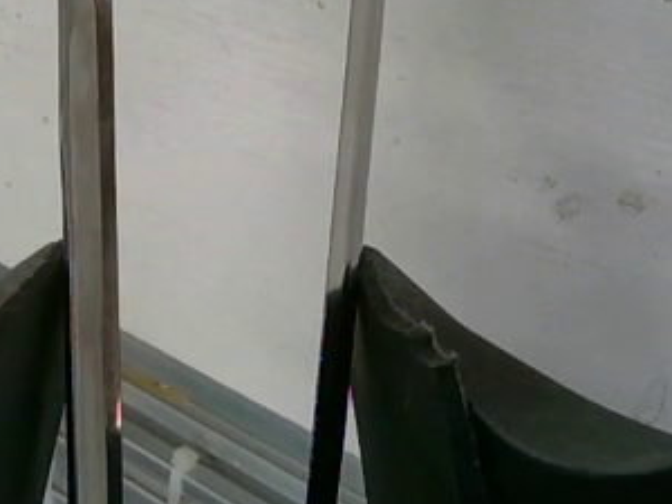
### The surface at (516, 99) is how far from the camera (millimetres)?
approximately 222 mm

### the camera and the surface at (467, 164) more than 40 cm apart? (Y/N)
N

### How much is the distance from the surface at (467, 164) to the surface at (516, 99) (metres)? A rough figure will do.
approximately 0.02 m

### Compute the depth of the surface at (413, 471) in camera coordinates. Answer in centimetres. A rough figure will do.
approximately 9 cm

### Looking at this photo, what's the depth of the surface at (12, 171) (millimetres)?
approximately 332 mm

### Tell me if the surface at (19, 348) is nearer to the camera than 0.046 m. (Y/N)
N

